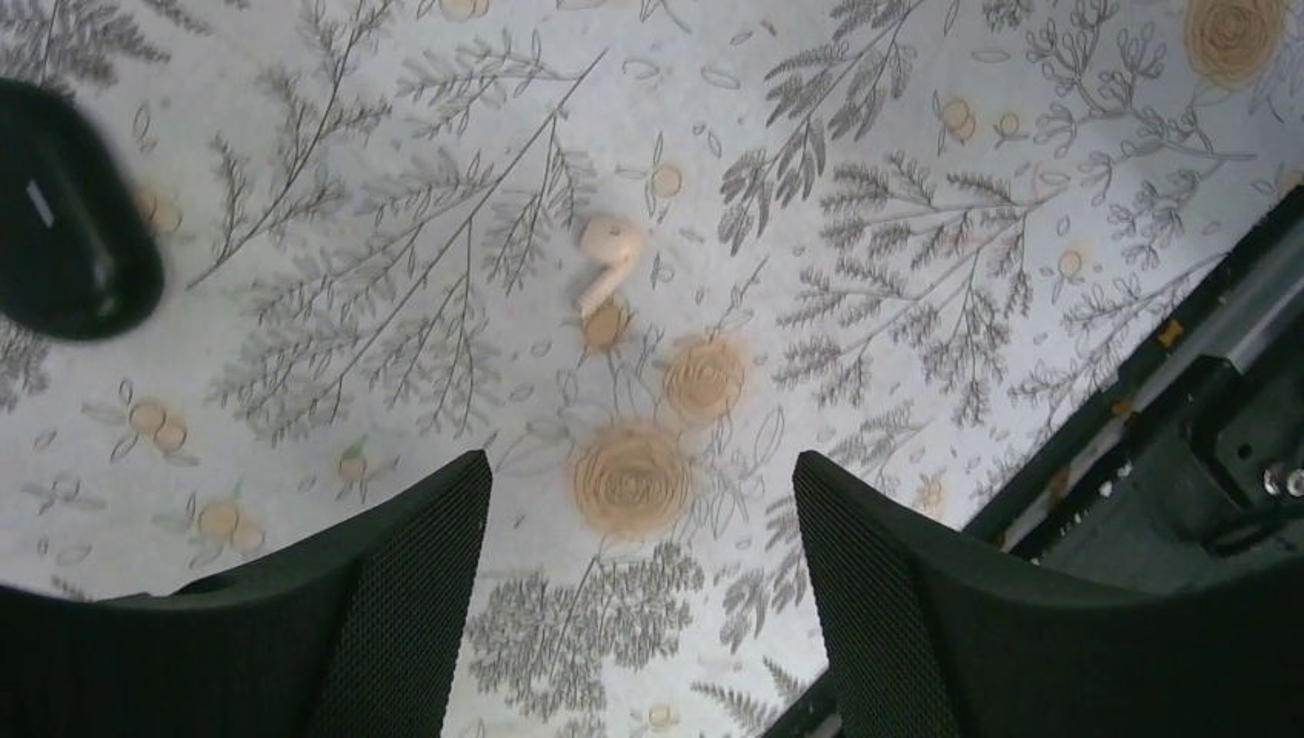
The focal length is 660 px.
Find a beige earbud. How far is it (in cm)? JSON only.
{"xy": [612, 239], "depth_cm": 20.2}
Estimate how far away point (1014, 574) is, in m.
0.08
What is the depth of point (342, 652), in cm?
7.7
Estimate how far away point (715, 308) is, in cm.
21.5
